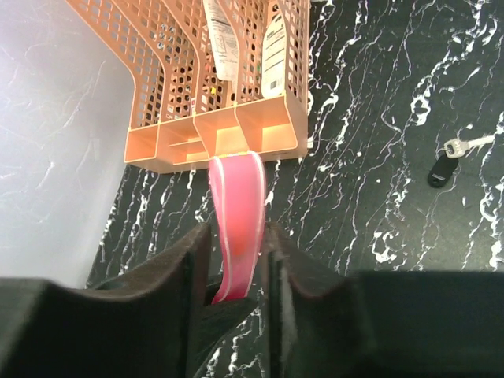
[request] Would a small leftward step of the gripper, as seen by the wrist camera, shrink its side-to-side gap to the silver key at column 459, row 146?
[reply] no
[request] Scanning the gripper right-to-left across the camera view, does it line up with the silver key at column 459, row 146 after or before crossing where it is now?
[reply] before
